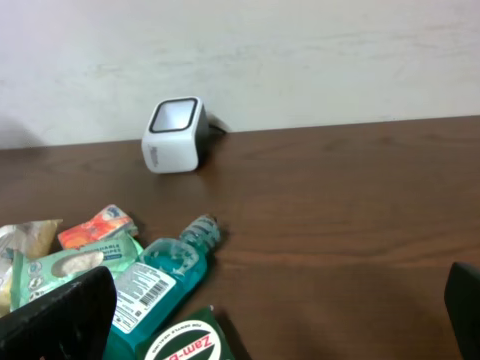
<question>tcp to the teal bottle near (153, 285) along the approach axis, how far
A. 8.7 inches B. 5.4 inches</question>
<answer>B</answer>
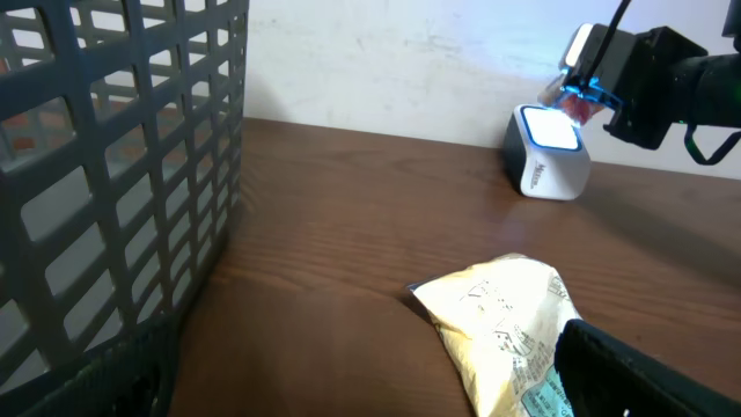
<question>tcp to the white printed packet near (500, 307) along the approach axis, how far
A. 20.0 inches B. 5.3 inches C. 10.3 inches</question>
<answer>B</answer>
